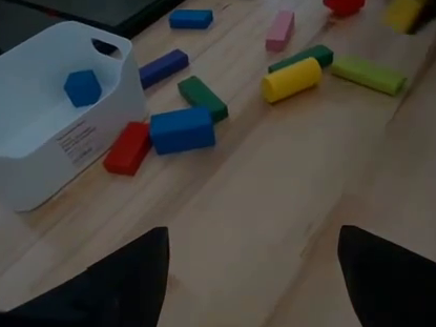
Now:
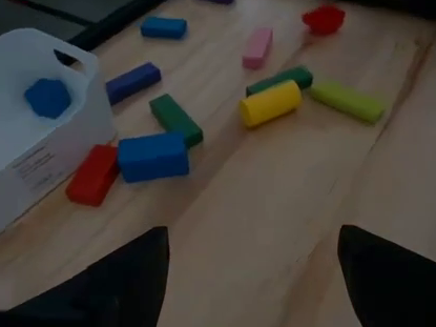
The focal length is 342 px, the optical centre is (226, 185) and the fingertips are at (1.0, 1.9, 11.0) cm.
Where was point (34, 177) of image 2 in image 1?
[75, 150]
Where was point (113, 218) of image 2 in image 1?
[146, 186]
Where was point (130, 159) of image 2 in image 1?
[162, 132]
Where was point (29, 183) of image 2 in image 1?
[72, 156]
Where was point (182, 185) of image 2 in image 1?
[208, 156]
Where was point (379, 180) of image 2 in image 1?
[398, 147]
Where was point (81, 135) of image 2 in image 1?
[117, 112]
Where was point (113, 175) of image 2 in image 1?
[147, 148]
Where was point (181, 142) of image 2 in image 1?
[207, 116]
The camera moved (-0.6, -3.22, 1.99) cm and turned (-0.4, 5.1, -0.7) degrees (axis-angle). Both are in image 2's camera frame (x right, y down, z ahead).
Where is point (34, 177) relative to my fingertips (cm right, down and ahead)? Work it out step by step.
In image 1: (75, 150)
Lens distortion: small
Corrected for the turn = (75, 150) rotated by (0.4, -5.1, 0.7) degrees = (37, 144)
Disparity in y = 144 - 177 = -33 px
Pixels from centre = 144 - 185 = -41 px
Depth = (focal length * move down - pixels from centre * move ahead) / disparity = (342 * (-3.22) - (-41) * 1.99) / (-33) = (-1101.24 - (-81.59)) / (-33) = -1019.65 / (-33) = 30.9 cm
Right of the camera ≈ -17.5 cm
Down from the camera ≈ -0.7 cm
Offset = (right, down, depth) - fingertips = (-17.5, -0.7, 30.9) - (1.0, 1.9, 11.0) = (-18.5, -2.6, 19.9) cm
Between the fingers? no
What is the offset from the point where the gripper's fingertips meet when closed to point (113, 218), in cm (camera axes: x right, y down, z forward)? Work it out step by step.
In image 1: (146, 186)
Lens distortion: small
Corrected for the turn = (146, 186) rotated by (0.4, -5.1, 0.7) degrees = (113, 182)
Disparity in y = 182 - 218 = -36 px
Pixels from centre = 182 - 185 = -3 px
Depth = (focal length * move down - pixels from centre * move ahead) / disparity = (342 * (-3.22) - (-3) * 1.99) / (-36) = (-1101.24 - (-5.97)) / (-36) = -1095.27 / (-36) = 30.4 cm
Right of the camera = (x - centre x) * depth / focal length = (113 - 226) * 30.4 / 342 = -10.0 cm
Down from the camera = (y - centre y) * depth / focal length = (218 - 185) * 30.4 / 342 = 2.9 cm
Offset = (right, down, depth) - fingertips = (-10.0, 2.9, 30.4) - (1.0, 1.9, 11.0) = (-11.0, 1.0, 19.4) cm
Between the fingers? no
